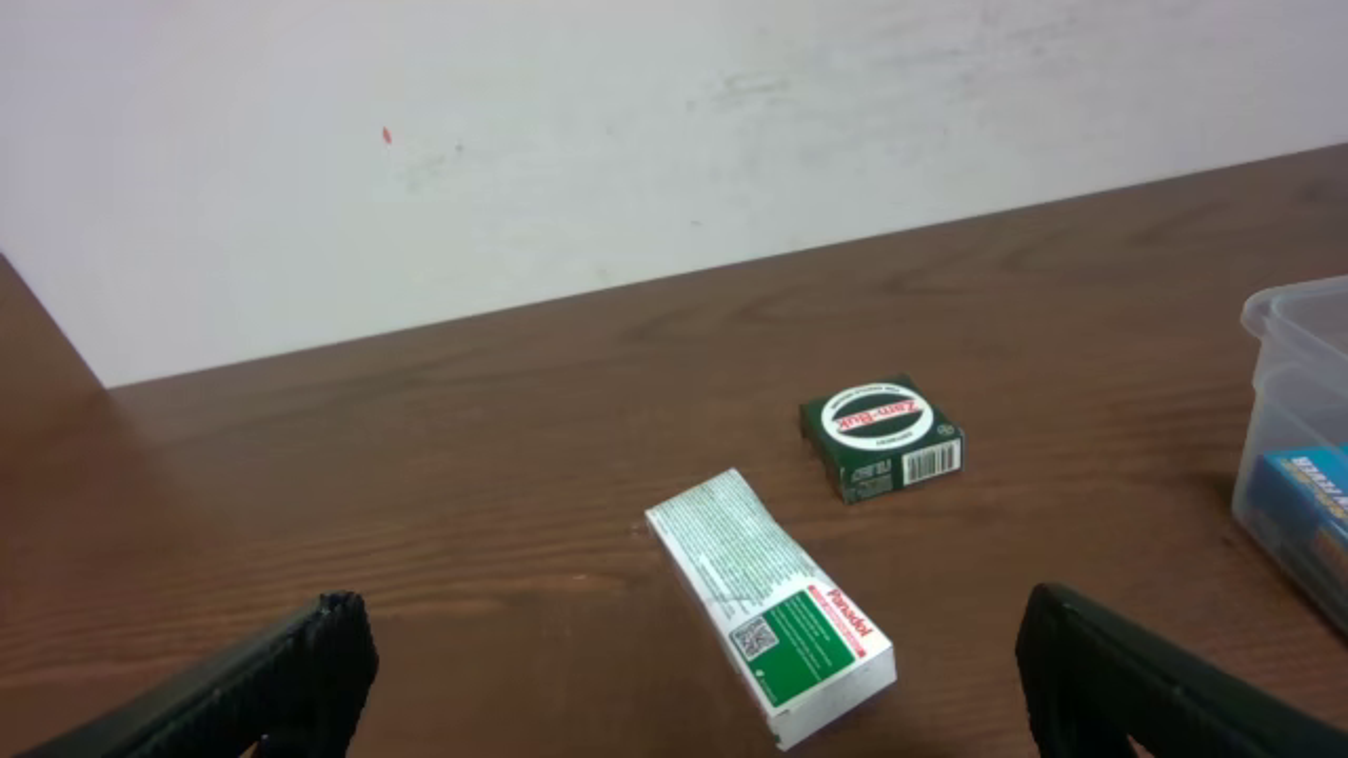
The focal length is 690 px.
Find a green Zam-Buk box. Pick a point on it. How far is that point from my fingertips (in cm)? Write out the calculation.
Where the fingertips would meet: pixel (671, 622), depth ~ 9.5 cm
Green Zam-Buk box: pixel (887, 441), depth ~ 33.5 cm
Forward = object depth - fingertip depth = 33.5 - 9.5 = 24.0 cm
Right of the fingertips ~ 10.3 cm
Down from the fingertips ~ -0.4 cm
Total distance = sqrt(forward**2 + right**2 + down**2) = sqrt(24.0**2 + 10.3**2 + (-0.4)**2) = 26.1 cm
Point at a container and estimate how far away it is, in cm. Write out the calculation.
Location: (1290, 506)
Edges: (1290, 287), (1290, 573)
Size in pixels = 573 - 287 = 286 px
Real size ~ 10.8 cm
Distance = focal length * real size / size in pixels = 690 * 10.8 / 286 = 26.1 cm
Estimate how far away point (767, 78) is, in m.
0.532
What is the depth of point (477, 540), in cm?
36.9
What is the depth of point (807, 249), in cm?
60.6
